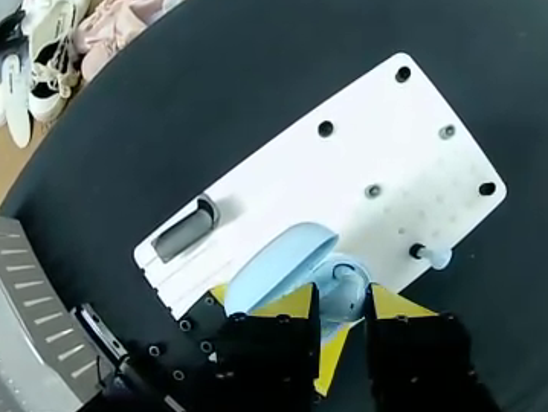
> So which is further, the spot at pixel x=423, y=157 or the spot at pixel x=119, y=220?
the spot at pixel x=119, y=220
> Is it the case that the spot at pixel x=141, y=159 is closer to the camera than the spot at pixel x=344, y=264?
no
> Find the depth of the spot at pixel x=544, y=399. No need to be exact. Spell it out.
twenty-three centimetres
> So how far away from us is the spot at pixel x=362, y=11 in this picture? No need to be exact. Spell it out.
twenty-five centimetres
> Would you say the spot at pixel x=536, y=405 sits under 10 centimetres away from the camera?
no
